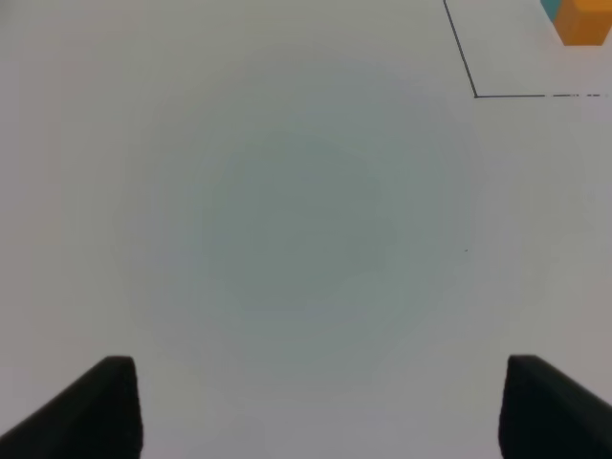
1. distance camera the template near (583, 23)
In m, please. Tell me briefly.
Roughly 0.580 m from the viewpoint.
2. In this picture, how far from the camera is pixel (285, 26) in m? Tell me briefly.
Maybe 0.593 m.
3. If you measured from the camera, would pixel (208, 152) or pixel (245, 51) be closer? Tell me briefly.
The nearer one is pixel (208, 152).
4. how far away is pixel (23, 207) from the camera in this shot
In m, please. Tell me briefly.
Depth: 0.431 m.
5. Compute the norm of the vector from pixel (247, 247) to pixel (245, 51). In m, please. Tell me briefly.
That's roughly 0.236 m.
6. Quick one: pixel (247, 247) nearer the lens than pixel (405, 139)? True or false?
True.
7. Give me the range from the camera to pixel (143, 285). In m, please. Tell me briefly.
Roughly 0.395 m from the viewpoint.
